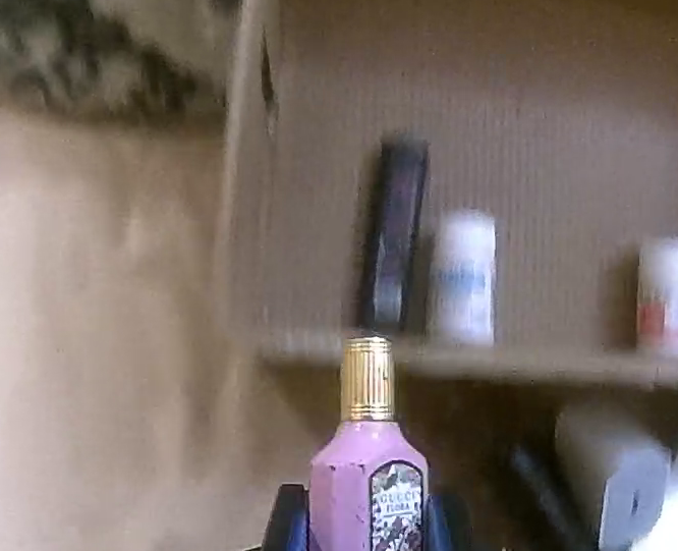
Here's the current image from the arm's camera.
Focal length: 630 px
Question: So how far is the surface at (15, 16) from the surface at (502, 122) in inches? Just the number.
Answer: 9.0

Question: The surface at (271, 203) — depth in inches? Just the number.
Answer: 10.1

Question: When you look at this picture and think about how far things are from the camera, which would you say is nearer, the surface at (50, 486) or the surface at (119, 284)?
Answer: surface at (50, 486)

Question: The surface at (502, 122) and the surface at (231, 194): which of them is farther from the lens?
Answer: surface at (502, 122)

